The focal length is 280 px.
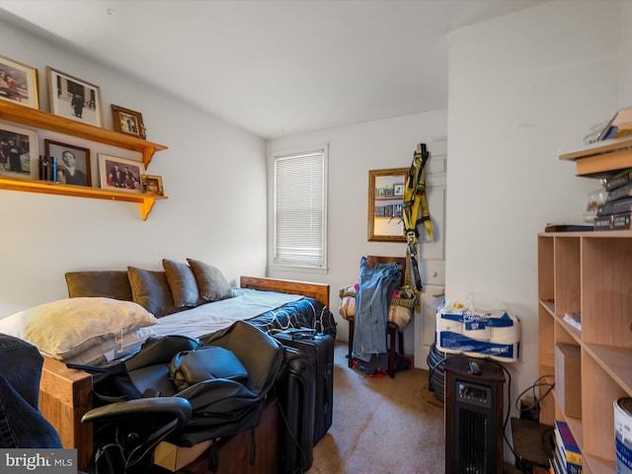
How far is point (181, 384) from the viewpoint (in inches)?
44.8

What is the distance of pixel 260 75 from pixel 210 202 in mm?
1491

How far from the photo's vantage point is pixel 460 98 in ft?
5.74

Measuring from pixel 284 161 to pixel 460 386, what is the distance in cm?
329

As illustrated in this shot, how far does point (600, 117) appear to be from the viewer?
143 centimetres

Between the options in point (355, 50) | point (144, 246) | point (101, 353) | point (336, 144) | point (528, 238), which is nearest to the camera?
point (101, 353)

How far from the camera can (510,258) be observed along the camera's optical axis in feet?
5.33

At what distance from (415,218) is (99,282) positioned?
9.11 feet

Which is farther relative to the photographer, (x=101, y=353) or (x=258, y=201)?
(x=258, y=201)

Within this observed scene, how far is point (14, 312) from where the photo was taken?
180cm

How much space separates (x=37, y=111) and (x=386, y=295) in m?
2.90

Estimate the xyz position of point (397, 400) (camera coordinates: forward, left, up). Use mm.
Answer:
(2240, -656, -1317)

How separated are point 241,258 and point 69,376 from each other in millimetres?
2721

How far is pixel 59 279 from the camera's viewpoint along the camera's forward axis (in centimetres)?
201

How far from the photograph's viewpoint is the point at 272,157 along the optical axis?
3971 mm

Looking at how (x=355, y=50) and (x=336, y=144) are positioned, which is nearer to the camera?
(x=355, y=50)

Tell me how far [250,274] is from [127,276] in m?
1.61

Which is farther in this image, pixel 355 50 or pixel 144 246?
pixel 144 246

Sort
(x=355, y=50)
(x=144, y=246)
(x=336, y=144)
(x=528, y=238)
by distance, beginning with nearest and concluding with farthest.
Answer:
(x=528, y=238) → (x=355, y=50) → (x=144, y=246) → (x=336, y=144)

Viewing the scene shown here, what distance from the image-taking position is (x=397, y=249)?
311cm

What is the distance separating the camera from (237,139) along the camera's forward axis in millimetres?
3521

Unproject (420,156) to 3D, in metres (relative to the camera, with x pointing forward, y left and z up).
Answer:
(2.83, -1.06, 0.82)

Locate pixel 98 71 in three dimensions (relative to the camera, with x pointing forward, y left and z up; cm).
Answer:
(219, 171, 130)
